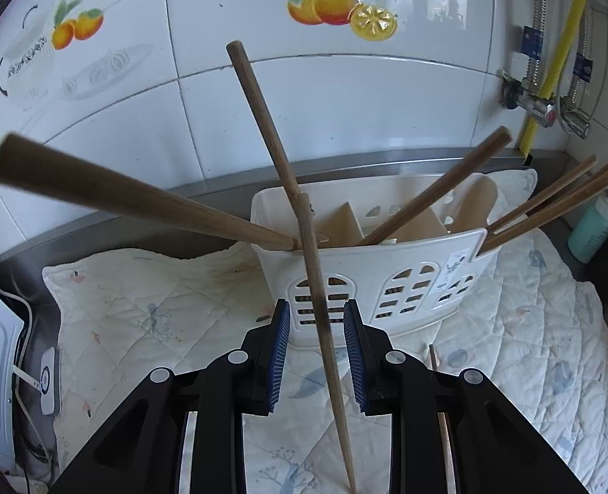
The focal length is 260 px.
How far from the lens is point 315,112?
0.738ft

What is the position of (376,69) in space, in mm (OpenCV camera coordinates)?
(67, -168, 199)

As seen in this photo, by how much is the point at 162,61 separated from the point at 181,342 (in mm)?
275

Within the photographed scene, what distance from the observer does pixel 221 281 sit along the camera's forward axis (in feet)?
0.970

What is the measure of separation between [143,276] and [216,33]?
268mm

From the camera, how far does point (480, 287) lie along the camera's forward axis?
264 millimetres

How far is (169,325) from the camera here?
261mm

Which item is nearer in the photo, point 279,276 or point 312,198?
point 279,276

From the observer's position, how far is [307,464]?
0.164 meters

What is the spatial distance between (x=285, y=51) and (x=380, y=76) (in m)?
0.094

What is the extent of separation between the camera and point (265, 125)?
107mm

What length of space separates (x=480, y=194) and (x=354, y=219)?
0.123 m

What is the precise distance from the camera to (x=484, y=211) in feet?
0.621

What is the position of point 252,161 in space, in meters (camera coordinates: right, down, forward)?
(-0.053, -0.086, 0.251)

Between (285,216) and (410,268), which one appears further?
(285,216)

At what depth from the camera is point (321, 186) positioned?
0.604 feet

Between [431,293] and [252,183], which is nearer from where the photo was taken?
[431,293]

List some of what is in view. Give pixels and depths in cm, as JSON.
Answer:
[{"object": "quilted cloth", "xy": [145, 315], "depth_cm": 27.0}, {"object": "white plastic caddy", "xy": [400, 264], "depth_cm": 15.0}]
